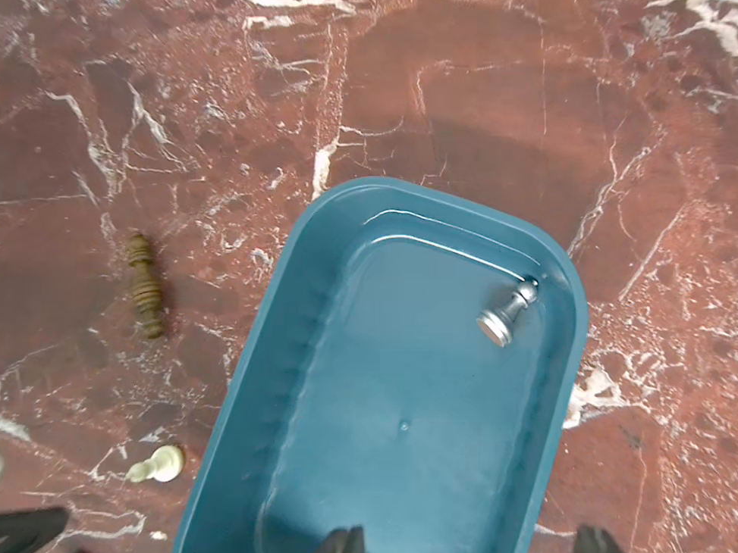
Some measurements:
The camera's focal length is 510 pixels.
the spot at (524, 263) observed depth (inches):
11.5
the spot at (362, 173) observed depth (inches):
14.0
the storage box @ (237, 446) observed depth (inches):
12.0
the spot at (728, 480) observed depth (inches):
10.5
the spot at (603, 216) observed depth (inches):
12.1
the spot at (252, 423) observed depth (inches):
12.5
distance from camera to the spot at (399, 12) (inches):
14.4
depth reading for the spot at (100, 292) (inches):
15.6
